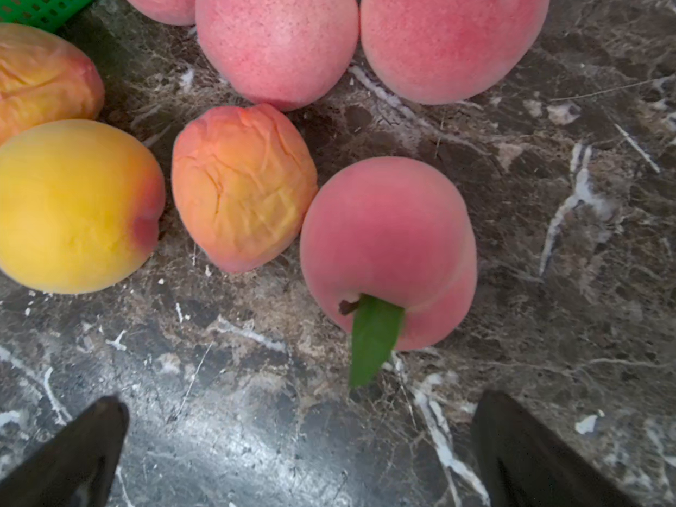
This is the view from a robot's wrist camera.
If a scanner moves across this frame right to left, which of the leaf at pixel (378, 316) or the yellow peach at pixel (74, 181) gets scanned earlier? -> The leaf.
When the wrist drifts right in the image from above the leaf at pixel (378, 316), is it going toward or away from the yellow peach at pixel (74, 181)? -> Away from.
